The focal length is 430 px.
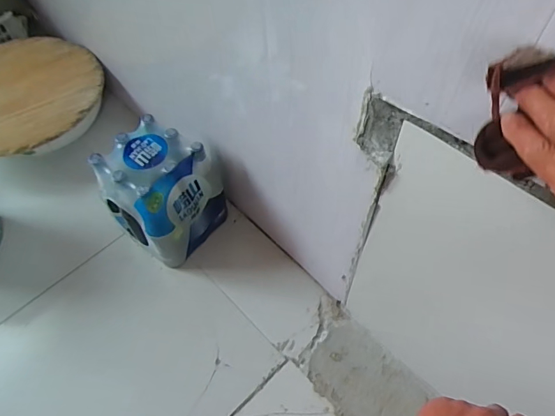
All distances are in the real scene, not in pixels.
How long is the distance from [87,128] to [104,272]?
394 mm

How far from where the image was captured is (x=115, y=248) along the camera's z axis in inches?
40.98

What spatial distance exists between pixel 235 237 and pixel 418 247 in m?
0.428

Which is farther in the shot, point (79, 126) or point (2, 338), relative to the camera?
point (79, 126)

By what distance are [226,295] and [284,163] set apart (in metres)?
0.346

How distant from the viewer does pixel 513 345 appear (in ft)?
2.885

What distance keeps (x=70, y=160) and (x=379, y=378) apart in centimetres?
95.9

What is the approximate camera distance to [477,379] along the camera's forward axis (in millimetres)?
896

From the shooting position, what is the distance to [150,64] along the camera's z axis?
130.7 cm

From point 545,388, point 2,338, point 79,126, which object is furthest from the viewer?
point 79,126

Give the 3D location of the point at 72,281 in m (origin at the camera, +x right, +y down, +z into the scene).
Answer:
(-0.486, 0.175, 1.009)

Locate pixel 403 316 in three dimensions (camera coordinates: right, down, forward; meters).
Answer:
(0.279, 0.241, 0.943)

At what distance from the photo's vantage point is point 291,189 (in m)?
1.040

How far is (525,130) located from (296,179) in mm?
737

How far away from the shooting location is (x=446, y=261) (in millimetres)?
936

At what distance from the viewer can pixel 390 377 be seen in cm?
87.2

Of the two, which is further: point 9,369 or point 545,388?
point 9,369

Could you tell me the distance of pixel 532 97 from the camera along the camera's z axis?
31.3cm

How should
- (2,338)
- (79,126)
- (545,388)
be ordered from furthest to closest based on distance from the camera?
(79,126) > (2,338) > (545,388)

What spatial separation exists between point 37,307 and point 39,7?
953 mm

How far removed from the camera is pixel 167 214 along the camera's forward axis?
2.860 feet

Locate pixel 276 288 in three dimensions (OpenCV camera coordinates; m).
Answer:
(-0.002, 0.186, 0.982)
